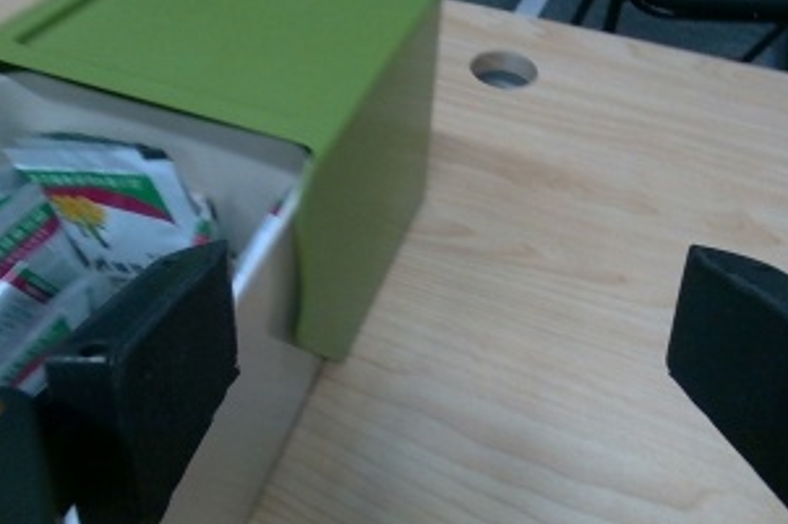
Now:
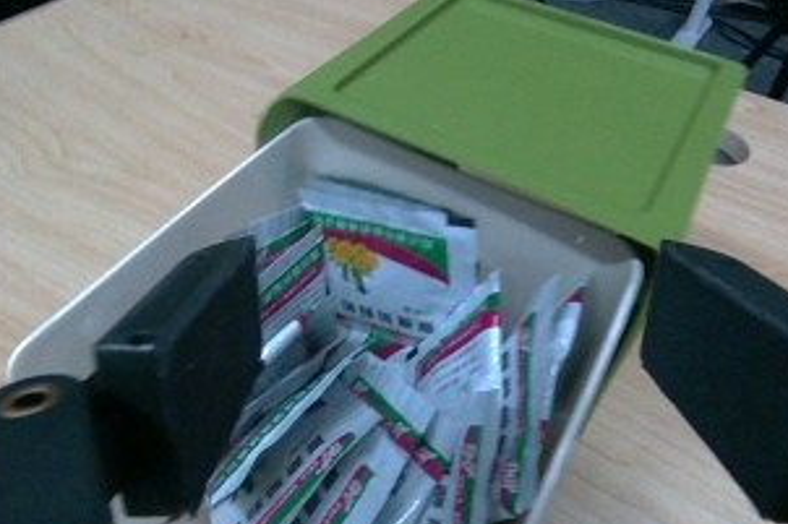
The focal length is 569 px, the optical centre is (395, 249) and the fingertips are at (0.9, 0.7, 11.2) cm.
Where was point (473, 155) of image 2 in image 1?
[150, 85]
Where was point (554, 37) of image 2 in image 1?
out of view
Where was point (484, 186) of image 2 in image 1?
[174, 117]
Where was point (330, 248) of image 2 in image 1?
[58, 207]
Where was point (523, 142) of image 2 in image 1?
[212, 69]
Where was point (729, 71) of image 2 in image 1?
out of view
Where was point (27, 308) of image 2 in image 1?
out of view
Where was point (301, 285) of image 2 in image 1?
[29, 248]
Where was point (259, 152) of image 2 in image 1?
out of view
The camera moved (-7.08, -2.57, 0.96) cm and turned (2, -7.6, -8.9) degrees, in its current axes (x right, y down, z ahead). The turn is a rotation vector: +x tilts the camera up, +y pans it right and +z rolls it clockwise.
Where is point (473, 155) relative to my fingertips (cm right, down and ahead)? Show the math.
Match in image 1: (150, 85)
Lens distortion: small
With the camera's turn undone = (150, 85) rotated by (-2, 7.6, 8.9) degrees = (262, 85)
Shift in x = 262 − 473 = -211 px
Pixels from centre = 262 − 395 = -133 px
Depth = (focal length × move right − pixels from centre × move ahead) ÷ shift = (569 × (-7.08) − (-133) × 0.96) ÷ (-211) = (-4028.52 − (-127.68)) ÷ (-211) = -3900.84 ÷ (-211) = 18.5 cm
Right of the camera = (x − centre x) × depth ÷ focal length = (473 − 395) × 18.5 ÷ 569 = 2.5 cm
Down from the camera = (y − centre y) × depth ÷ focal length = (155 − 249) × 18.5 ÷ 569 = -3.1 cm
Offset = (right, down, depth) − fingertips = (2.5, -3.1, 18.5) − (0.9, 0.7, 11.2) = (1.6, -3.8, 7.3) cm
Between the fingers? no
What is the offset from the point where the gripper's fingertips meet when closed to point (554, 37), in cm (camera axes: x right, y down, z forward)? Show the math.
Match in image 1: out of view, so can't triangulate
Depth ≈ 24.3 cm
Right of the camera = (x − centre x) × depth ÷ focal length = (554 − 395) × 24.3 ÷ 569 = 6.8 cm
Down from the camera = (y − centre y) × depth ÷ focal length = (37 − 249) × 24.3 ÷ 569 = -9.1 cm
Offset = (right, down, depth) − fingertips = (6.8, -9.1, 24.3) − (0.9, 0.7, 11.2) = (5.9, -9.8, 13.1) cm
Between the fingers? no
